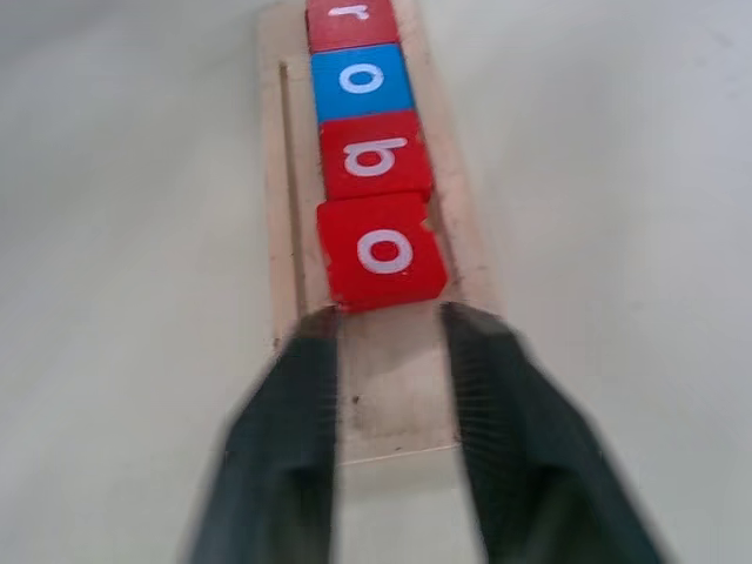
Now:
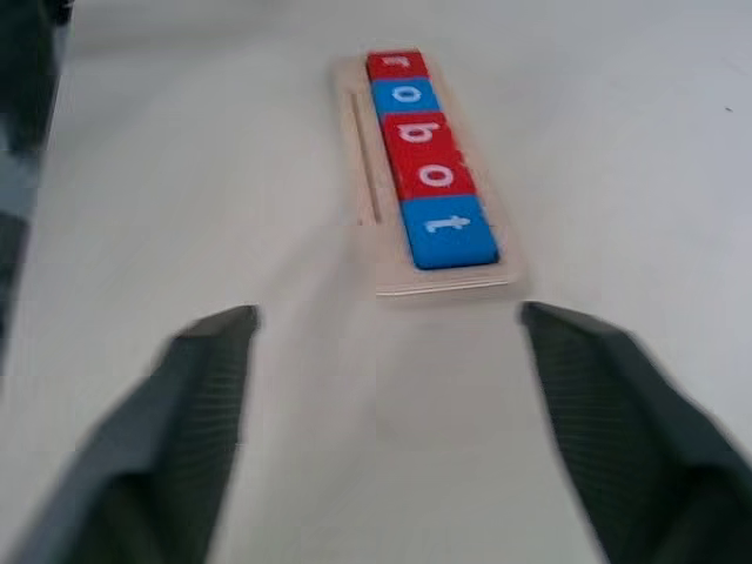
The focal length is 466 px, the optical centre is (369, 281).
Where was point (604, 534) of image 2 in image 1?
on the gripper
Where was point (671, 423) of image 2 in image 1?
on the gripper
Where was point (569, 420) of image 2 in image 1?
on the gripper
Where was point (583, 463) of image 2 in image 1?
on the gripper
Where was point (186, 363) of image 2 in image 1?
on the gripper
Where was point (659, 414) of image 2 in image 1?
on the gripper
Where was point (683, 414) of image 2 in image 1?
on the gripper
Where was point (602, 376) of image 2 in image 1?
on the gripper
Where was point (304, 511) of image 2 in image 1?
out of view
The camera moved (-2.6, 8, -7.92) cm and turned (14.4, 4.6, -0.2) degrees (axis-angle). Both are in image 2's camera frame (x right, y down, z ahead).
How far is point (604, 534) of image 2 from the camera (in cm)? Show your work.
In image 1: it moves with the camera, so can't triangulate
Depth ≈ 7.0 cm
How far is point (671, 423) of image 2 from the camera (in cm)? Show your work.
In image 1: it moves with the camera, so can't triangulate
Depth ≈ 6.2 cm
